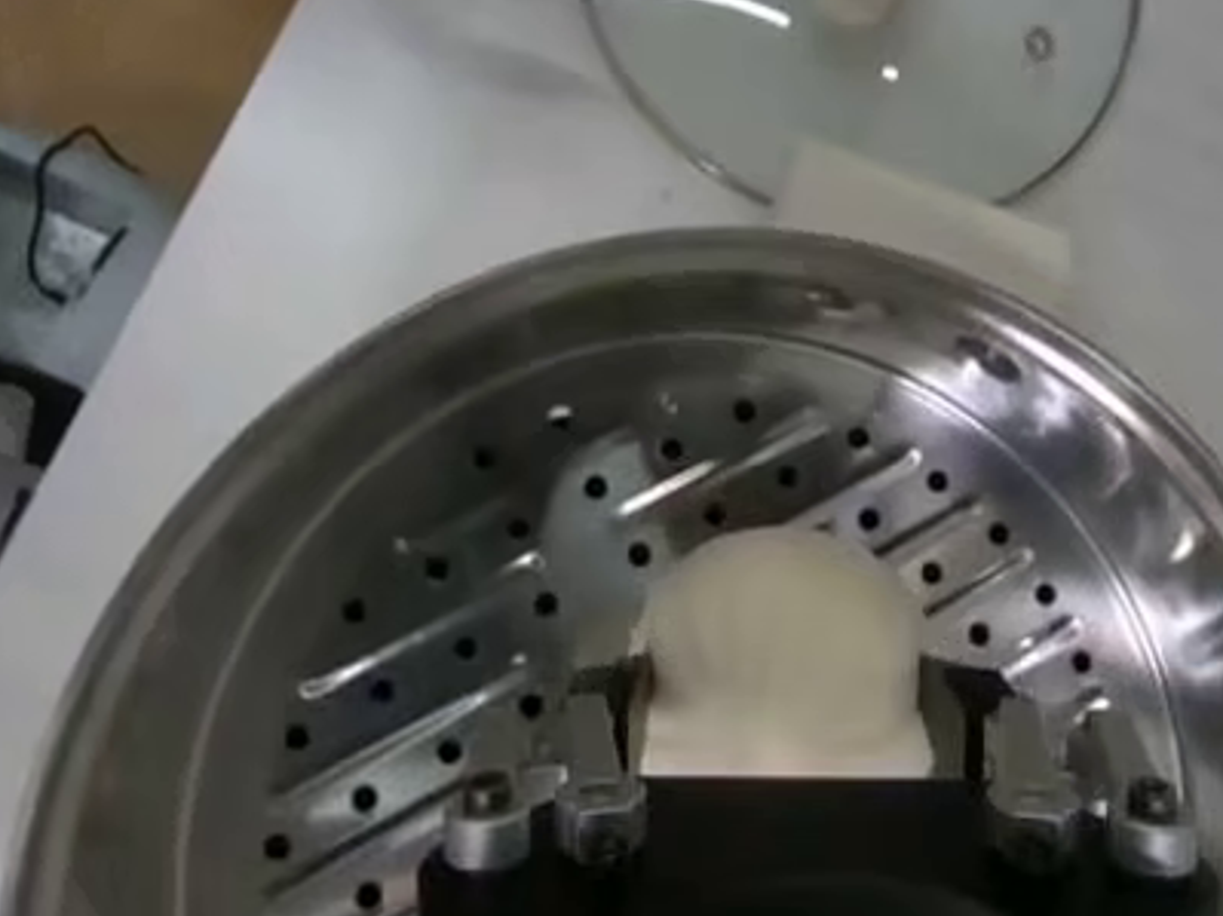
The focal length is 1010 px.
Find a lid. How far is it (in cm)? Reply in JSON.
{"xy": [893, 16], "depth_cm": 48.5}
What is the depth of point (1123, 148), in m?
0.495
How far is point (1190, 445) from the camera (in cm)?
23.6
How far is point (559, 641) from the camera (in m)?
0.282
